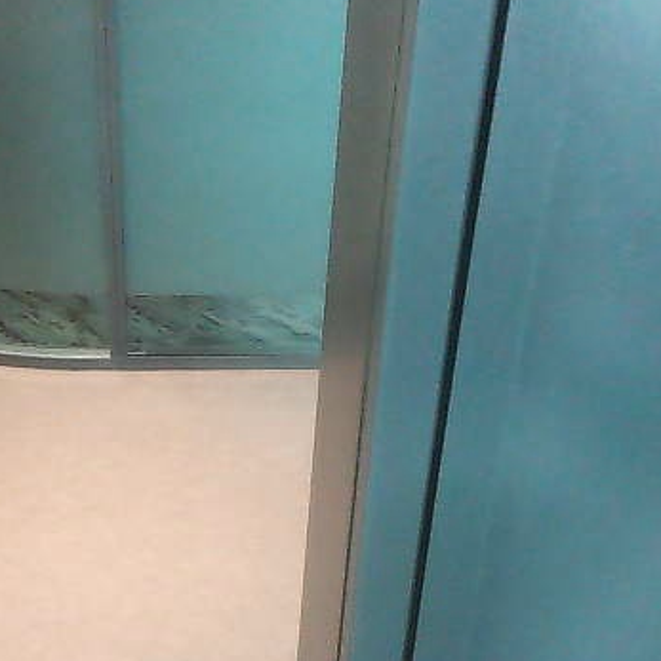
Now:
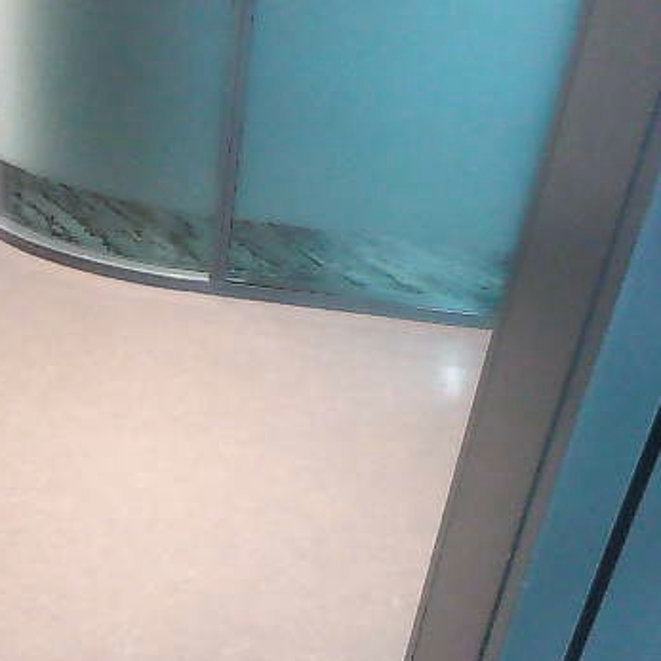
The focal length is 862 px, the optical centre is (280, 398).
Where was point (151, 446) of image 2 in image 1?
[73, 536]
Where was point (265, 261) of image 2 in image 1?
[164, 327]
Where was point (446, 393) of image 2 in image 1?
hidden
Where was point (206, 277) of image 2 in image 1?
[107, 353]
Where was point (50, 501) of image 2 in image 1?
out of view
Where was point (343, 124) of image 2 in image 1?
[219, 194]
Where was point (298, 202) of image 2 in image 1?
[187, 271]
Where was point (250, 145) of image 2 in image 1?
[133, 223]
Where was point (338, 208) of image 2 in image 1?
[226, 272]
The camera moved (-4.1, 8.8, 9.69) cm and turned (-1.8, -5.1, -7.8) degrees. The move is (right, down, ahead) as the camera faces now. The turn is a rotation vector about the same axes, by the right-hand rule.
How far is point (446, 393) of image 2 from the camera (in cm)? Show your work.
In image 1: hidden, so can't triangulate
Estimated depth ≈ 230.6 cm
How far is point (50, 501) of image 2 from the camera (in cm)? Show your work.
In image 1: out of view, so can't triangulate
Estimated depth ≈ 165.9 cm
